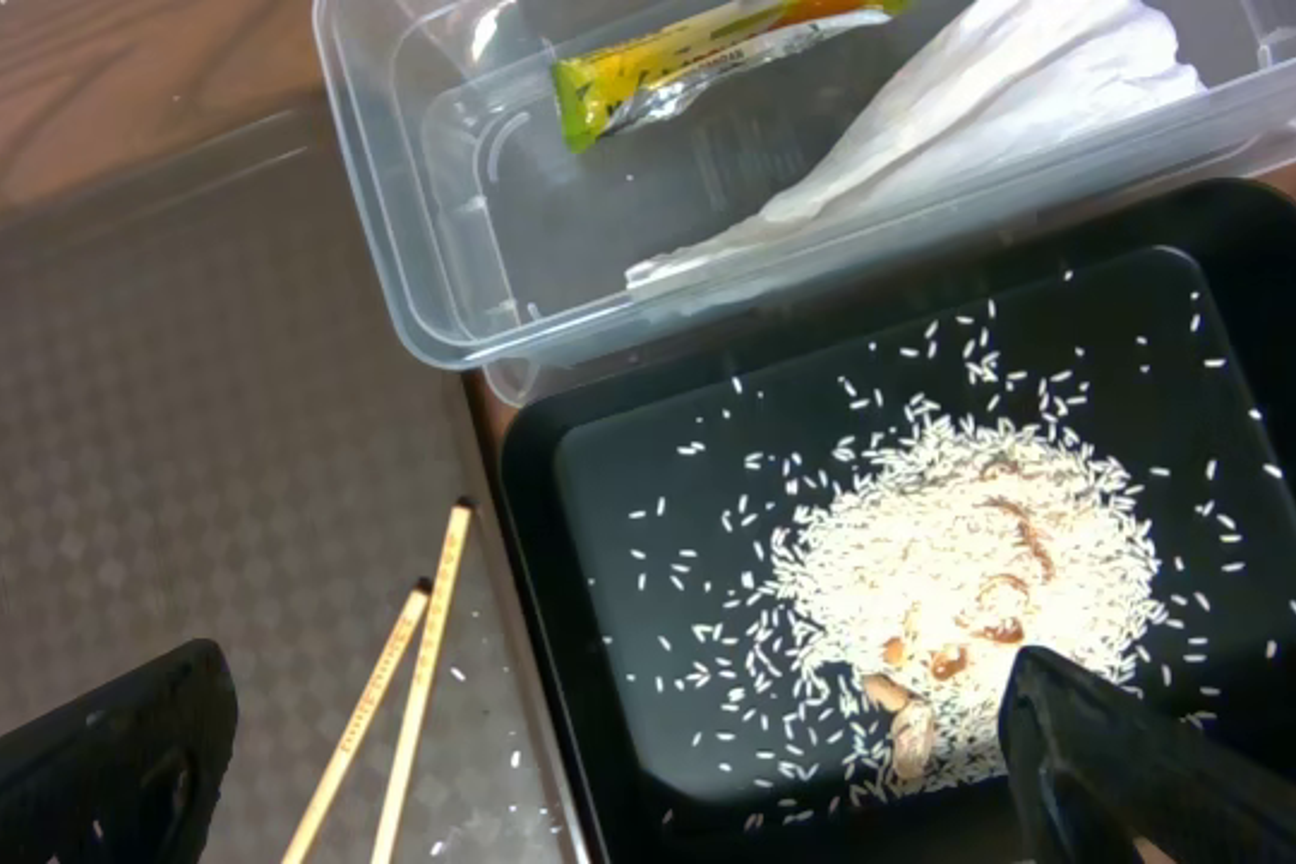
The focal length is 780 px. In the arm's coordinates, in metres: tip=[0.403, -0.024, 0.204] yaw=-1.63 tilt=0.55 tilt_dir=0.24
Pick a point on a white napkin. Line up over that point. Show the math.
White napkin: pixel (1038, 70)
Spot straight below the gripper: (705, 570)
Error right in the picture: about 0.120 m
Error up in the picture: about 0.178 m
Picture right, in the arm's axes = (cos(yaw), sin(yaw)) = (cos(-1.63), sin(-1.63)) = (-0.059, -0.998)
Picture up, in the arm's axes = (-sin(yaw), cos(yaw)) = (0.998, -0.059)
Move = error right * picture right + error up * picture up = 0.120 * (-0.059, -0.998) + 0.178 * (0.998, -0.059) = (0.171, -0.130) m
Target = tip + move = (0.403, -0.024) + (0.171, -0.130) = (0.574, -0.154) m
Length of the move = sqrt(0.171^2 + (-0.130)^2) = 0.215 m
Already lined up (within 0.02 m)? 0.215 >= 0.02, so no
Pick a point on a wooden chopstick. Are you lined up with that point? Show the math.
Wooden chopstick: pixel (392, 651)
Spot straight below the gripper: (705, 570)
Error right in the picture: about -0.129 m
Error up in the picture: about -0.037 m
Picture right, in the arm's axes = (cos(yaw), sin(yaw)) = (cos(-1.63), sin(-1.63)) = (-0.059, -0.998)
Picture up, in the arm's axes = (-sin(yaw), cos(yaw)) = (0.998, -0.059)
Move = error right * picture right + error up * picture up = -0.129 * (-0.059, -0.998) + (-0.037) * (0.998, -0.059) = (-0.029, 0.131) m
Target = tip + move = (0.403, -0.024) + (-0.029, 0.131) = (0.374, 0.107) m
Length of the move = sqrt((-0.029)^2 + 0.131^2) = 0.134 m
Lined up (within 0.02 m)? 0.134 >= 0.02, so no
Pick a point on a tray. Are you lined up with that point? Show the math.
Tray: pixel (1208, 253)
Spot straight below the gripper: (705, 570)
Error right in the picture: about 0.177 m
Error up in the picture: about 0.114 m
Picture right, in the arm's axes = (cos(yaw), sin(yaw)) = (cos(-1.63), sin(-1.63)) = (-0.059, -0.998)
Picture up, in the arm's axes = (-sin(yaw), cos(yaw)) = (0.998, -0.059)
Move = error right * picture right + error up * picture up = 0.177 * (-0.059, -0.998) + 0.114 * (0.998, -0.059) = (0.103, -0.183) m
Target = tip + move = (0.403, -0.024) + (0.103, -0.183) = (0.506, -0.207) m
Length of the move = sqrt(0.103^2 + (-0.183)^2) = 0.210 m
Lined up (within 0.02 m)? 0.210 >= 0.02, so no
